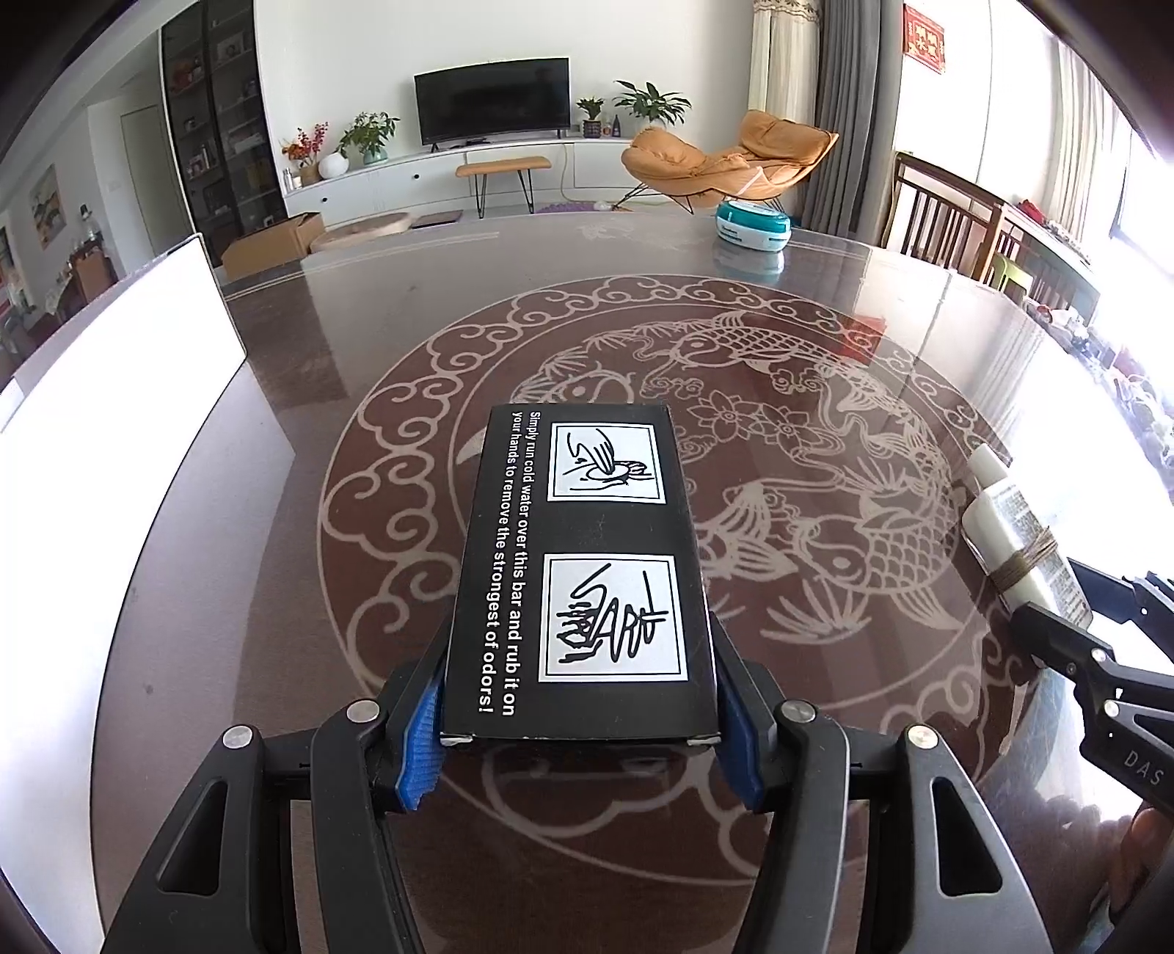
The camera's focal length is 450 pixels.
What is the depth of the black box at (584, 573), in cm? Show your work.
Real size ≈ 5.6 cm
Endpoints: (461, 574), (700, 573)
Size in pixels = √((700 − 461)² + (574 − 573)²) = 239 px
Depth = focal length × real size / size in pixels = 450 × 5.6 / 239 = 10.5 cm
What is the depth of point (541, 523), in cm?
11.2
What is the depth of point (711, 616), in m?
0.103
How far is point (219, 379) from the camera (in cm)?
21.2
